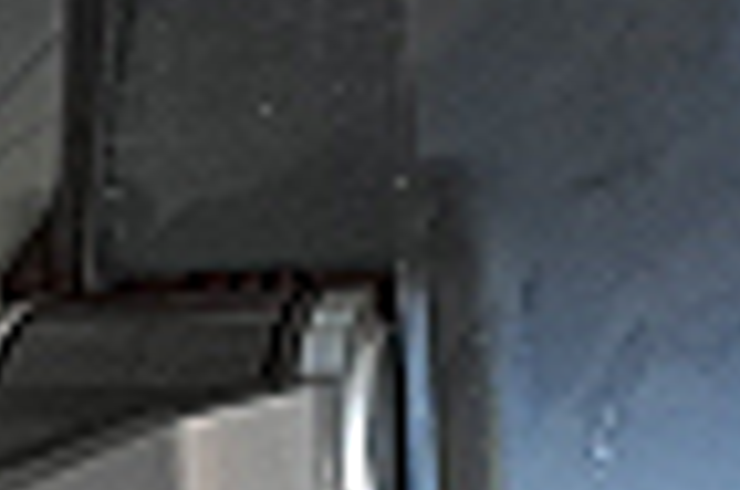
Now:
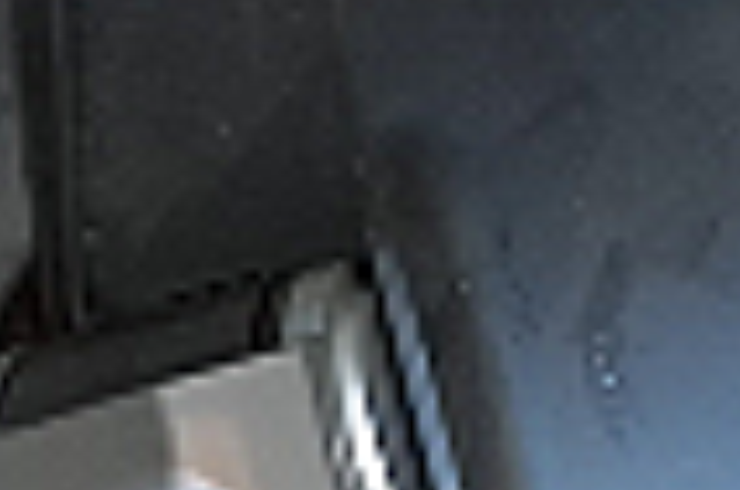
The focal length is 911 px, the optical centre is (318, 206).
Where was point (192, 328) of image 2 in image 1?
[207, 323]
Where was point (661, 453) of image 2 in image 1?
out of view
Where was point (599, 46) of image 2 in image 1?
[668, 120]
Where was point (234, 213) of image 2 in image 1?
[263, 201]
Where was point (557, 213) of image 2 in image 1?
[590, 280]
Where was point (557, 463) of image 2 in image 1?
out of view
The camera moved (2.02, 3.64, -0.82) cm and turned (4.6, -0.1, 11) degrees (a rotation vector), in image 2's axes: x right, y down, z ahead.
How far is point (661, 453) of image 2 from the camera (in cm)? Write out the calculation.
Same point in image 1: out of view, so can't triangulate
Estimated depth ~ 36.8 cm
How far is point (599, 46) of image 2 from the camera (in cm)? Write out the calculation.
Same point in image 1: (668, 120)
Lens distortion: small
Without the rotation = (668, 120) rotated by (-4.6, 0.1, -11) degrees = (652, 128)
Parallax in y = 128 - 46 = 82 px
Pixels from centre = 128 - 206 = -78 px
Depth = (focal length * move down - pixels from centre * move ahead) / parallax = (911 * 3.64 - (-78) * (-0.82)) / 82 = (3316.04 - 63.96) / 82 = 3252.08 / 82 = 39.7 cm
